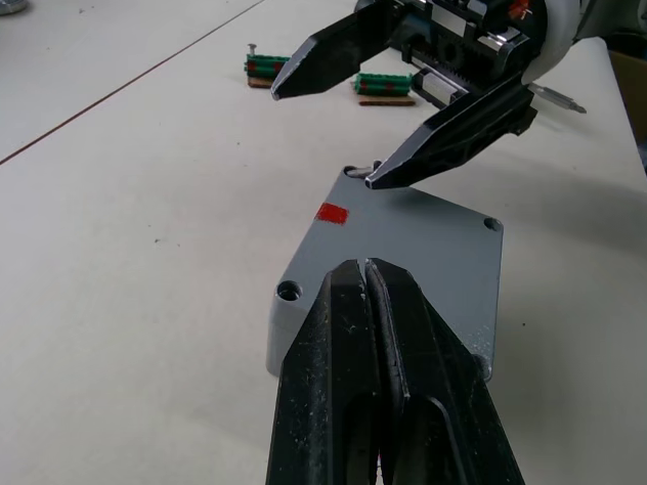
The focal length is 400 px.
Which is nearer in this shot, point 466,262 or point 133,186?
point 466,262

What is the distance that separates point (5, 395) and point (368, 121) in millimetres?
258

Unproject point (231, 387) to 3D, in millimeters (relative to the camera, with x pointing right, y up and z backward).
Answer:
(-36, -57, -159)

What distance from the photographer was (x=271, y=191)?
23.3 centimetres

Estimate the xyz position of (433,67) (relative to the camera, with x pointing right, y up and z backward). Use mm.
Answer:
(49, 79, -179)

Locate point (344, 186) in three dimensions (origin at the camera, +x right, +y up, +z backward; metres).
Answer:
(0.008, 0.022, -0.163)

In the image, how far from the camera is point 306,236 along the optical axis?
146 millimetres

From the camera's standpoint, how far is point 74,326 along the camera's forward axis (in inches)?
6.37

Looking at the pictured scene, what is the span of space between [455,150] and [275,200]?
0.106 meters

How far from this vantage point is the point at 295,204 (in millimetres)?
230

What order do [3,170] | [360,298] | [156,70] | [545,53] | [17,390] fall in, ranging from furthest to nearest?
[156,70]
[3,170]
[545,53]
[17,390]
[360,298]

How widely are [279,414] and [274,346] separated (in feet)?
0.278

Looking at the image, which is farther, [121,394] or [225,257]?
[225,257]

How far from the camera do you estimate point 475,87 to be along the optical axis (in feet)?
0.541

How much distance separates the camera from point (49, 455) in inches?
5.24

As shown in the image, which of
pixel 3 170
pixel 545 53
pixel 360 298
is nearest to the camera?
pixel 360 298

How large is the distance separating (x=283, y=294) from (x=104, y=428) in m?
0.082

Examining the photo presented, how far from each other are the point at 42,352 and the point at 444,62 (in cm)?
20.3

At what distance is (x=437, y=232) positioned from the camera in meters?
0.149

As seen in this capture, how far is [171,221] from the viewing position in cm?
20.7

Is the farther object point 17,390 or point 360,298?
point 17,390

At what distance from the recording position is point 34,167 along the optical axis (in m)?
0.212

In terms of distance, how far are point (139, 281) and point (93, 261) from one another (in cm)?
2.4
